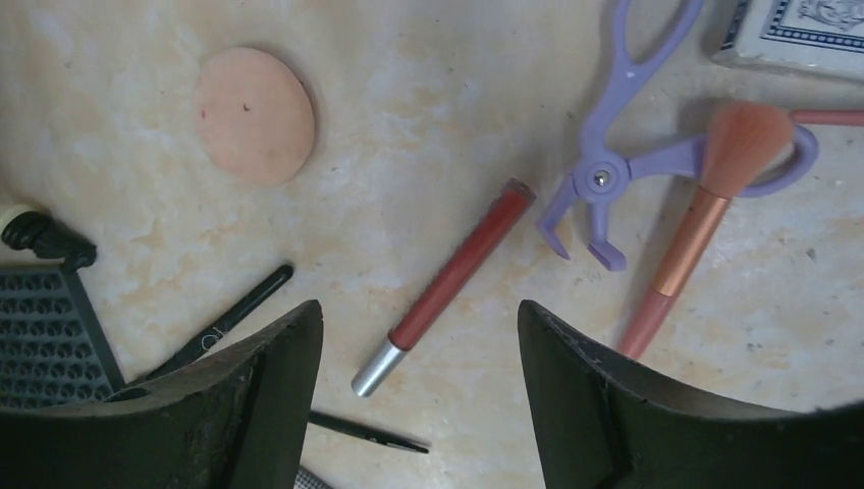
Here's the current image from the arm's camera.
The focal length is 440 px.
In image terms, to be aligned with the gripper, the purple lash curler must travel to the left.
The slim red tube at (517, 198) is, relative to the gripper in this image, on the right.
